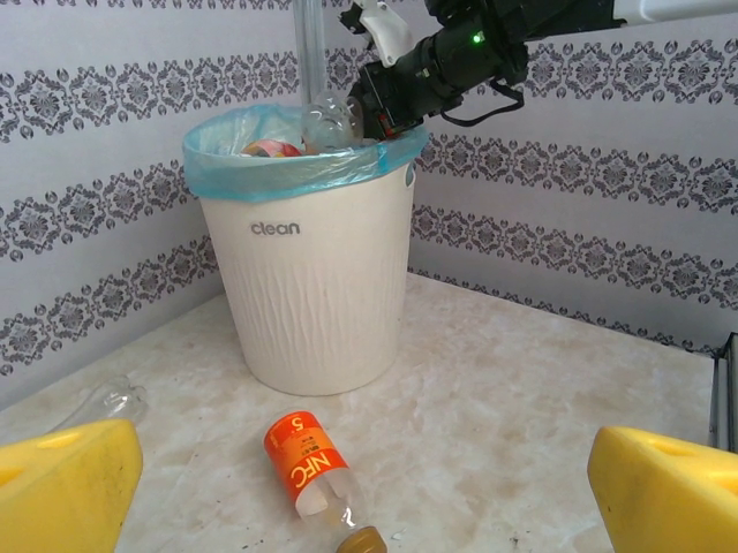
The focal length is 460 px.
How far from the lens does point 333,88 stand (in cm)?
85.0

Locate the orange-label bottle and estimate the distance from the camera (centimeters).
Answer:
[302,462], 40.3 centimeters

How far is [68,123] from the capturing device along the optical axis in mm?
555

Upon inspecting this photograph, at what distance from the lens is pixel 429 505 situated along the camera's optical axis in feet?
1.388

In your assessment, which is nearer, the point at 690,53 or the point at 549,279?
the point at 690,53

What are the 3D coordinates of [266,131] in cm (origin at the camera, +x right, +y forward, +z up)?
(-12.8, 61.7, 20.2)

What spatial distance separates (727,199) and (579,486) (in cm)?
42.3

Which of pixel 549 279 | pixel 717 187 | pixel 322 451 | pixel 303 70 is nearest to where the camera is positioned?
pixel 322 451

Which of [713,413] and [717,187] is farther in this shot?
[717,187]

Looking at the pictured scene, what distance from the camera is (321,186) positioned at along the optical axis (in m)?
0.411

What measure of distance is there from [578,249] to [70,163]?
731mm

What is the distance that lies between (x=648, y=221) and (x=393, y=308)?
39.4cm

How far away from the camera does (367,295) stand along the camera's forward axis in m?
0.509

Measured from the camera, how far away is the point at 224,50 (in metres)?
0.705

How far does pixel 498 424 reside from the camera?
1.663 ft

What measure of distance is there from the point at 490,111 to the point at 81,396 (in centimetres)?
70.5

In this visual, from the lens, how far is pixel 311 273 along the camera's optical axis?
463 mm

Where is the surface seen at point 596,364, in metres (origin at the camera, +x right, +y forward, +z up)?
(0.308, 0.589, -0.110)
